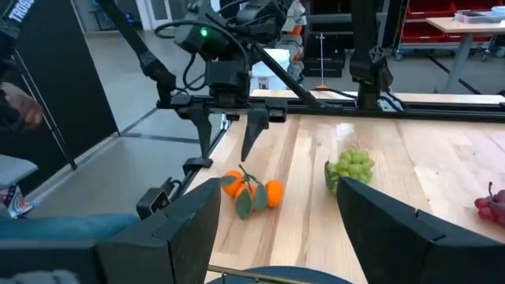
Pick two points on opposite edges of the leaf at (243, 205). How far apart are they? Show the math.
True size: about 4.6 cm
Edge pixels: (243, 190), (243, 219)
Apparent size = 219 - 190 = 29 px
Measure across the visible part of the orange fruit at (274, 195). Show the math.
True size: about 4.3 cm
Edge pixels: (273, 180), (276, 206)
Apparent size = sqrt((276 - 273)^2 + (206 - 180)^2) = 26 px
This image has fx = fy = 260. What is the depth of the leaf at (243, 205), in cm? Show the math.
Depth = focal length * true size / apparent size = 260 * 4.6 / 29 = 41.2 cm
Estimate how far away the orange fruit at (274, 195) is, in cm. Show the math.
Depth = focal length * true size / apparent size = 260 * 4.3 / 26 = 43.0 cm
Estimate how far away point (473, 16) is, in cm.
207.8
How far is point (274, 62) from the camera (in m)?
0.660
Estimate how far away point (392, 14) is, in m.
3.653
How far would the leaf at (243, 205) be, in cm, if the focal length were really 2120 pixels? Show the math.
Depth = focal length * true size / apparent size = 2120 * 4.6 / 29 = 336.3 cm
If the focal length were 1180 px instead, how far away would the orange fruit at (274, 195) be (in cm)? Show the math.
Depth = focal length * true size / apparent size = 1180 * 4.3 / 26 = 195.2 cm
